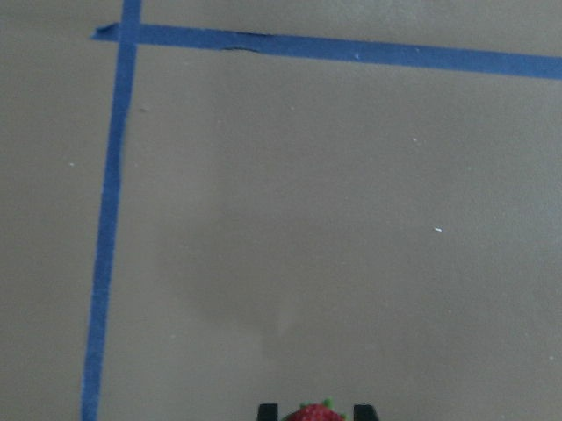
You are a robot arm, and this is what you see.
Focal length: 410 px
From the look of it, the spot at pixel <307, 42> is 19.3 centimetres from the camera.
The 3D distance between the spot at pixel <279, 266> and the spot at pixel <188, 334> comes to 5.7 centimetres.
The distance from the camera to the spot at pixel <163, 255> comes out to 20.1 centimetres.
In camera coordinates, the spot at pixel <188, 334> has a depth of 20.0 centimetres.
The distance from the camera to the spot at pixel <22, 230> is 20.7 centimetres.
